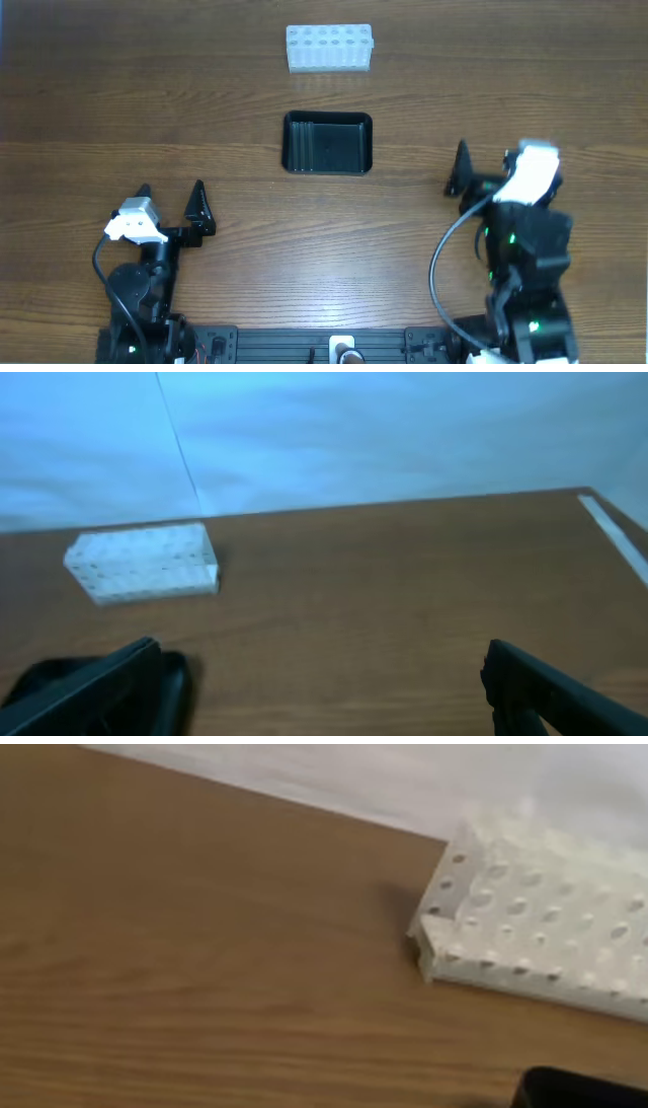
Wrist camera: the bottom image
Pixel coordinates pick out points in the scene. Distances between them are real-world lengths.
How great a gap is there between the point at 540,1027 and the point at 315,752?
0.271 meters

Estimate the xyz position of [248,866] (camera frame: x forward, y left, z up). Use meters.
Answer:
(0.534, 0.052, 0.040)

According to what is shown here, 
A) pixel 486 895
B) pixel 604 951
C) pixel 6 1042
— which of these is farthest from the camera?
pixel 604 951

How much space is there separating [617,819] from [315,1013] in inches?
15.14

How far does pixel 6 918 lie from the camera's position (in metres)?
0.399

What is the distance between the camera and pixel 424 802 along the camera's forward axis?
66.3cm

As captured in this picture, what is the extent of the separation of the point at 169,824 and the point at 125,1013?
0.672ft

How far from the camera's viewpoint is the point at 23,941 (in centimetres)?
39.1

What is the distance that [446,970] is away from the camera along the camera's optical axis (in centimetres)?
49.7

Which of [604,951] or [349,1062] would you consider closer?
[349,1062]

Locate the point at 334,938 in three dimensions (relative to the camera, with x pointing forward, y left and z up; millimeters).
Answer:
(496, -5, -7)

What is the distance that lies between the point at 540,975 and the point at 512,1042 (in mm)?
58

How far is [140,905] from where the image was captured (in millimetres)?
451

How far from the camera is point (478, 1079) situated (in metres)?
0.432

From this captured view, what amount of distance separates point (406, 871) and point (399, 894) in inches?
1.49

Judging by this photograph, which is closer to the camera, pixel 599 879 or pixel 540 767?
pixel 599 879

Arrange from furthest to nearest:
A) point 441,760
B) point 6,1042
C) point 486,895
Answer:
point 441,760 > point 486,895 > point 6,1042

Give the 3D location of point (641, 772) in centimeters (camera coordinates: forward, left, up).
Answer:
(67.0, -25.1, 12.4)

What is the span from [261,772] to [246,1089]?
1.092ft

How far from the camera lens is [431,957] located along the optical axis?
1.612 feet

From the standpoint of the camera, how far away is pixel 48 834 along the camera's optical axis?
480mm

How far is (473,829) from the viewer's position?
473 millimetres
